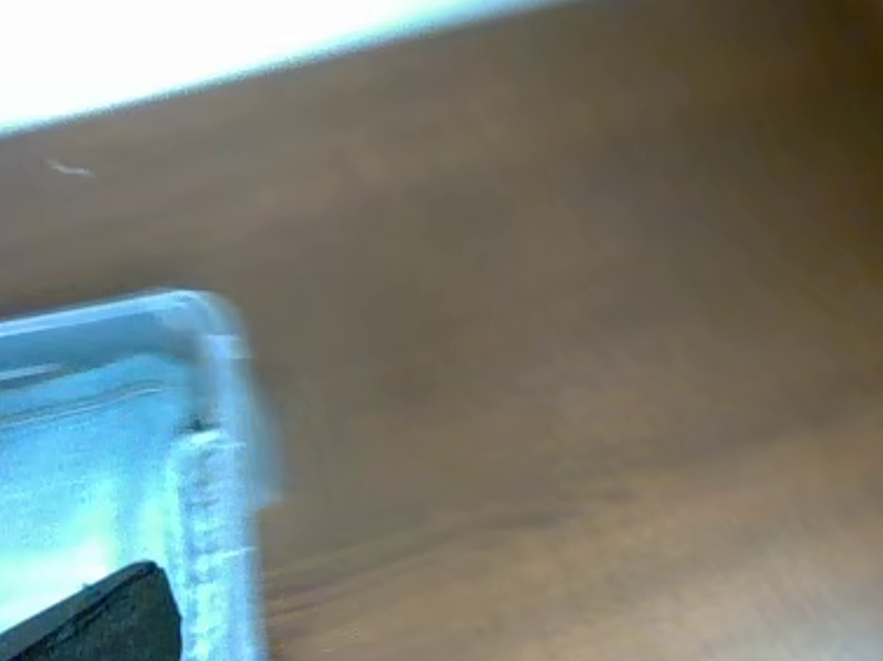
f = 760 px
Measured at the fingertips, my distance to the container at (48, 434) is 39 centimetres.
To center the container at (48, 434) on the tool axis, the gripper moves 26 centimetres to the left and 14 centimetres down.
